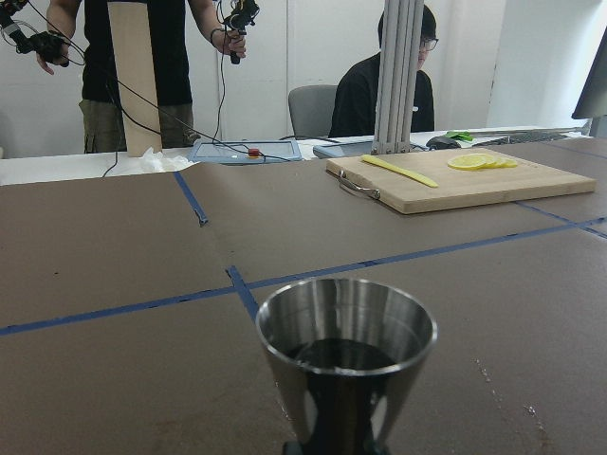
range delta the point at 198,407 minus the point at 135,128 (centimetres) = -97
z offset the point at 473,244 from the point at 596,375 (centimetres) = 19
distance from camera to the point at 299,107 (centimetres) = 204
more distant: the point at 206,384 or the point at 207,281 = point at 207,281
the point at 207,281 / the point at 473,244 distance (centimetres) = 27
